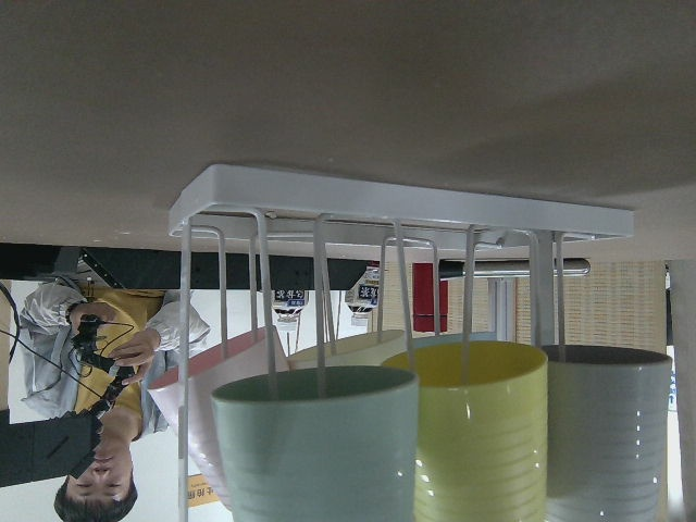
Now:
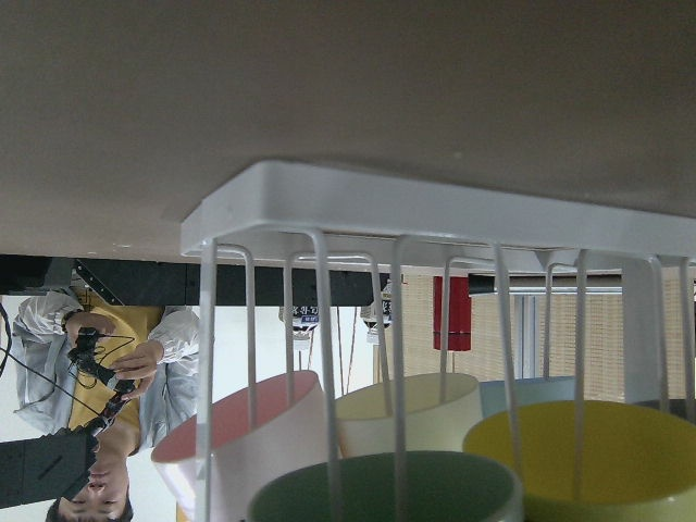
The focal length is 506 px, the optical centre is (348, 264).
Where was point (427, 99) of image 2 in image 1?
[290, 131]
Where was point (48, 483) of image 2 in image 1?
[56, 461]
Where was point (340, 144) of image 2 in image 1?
[257, 154]
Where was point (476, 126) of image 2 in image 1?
[329, 144]
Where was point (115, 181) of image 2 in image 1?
[119, 178]
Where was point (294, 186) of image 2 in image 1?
[234, 180]
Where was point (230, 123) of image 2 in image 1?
[186, 143]
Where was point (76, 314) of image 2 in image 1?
[79, 305]
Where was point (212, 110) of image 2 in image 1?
[174, 137]
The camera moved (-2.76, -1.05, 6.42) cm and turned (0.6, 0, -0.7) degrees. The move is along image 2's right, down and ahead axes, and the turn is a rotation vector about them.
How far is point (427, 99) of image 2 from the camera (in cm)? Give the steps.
In image 1: (290, 131)
Lens distortion: small
Corrected for the turn = (290, 131) rotated by (-0.6, 0, 0.7) degrees = (292, 136)
Disparity in x = 292 - 427 = -135 px
Pixels from centre = 292 - 348 = -56 px
Depth = (focal length * move right - pixels from centre * move ahead) / disparity = (506 * (-2.76) - (-56) * 6.42) / (-135) = (-1396.56 - (-359.52)) / (-135) = -1037.04 / (-135) = 7.7 cm
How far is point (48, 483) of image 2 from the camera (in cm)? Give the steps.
In image 1: (56, 461)
Lens distortion: small
Corrected for the turn = (56, 461) rotated by (-0.6, 0, 0.7) degrees = (52, 464)
Disparity in y = 464 - 483 = -19 px
Pixels from centre = 464 - 264 = 200 px
Depth = (focal length * move down - pixels from centre * move ahead) / disparity = (506 * (-1.05) - 200 * 6.42) / (-19) = (-531.3 - 1284) / (-19) = -1815.3 / (-19) = 95.5 cm
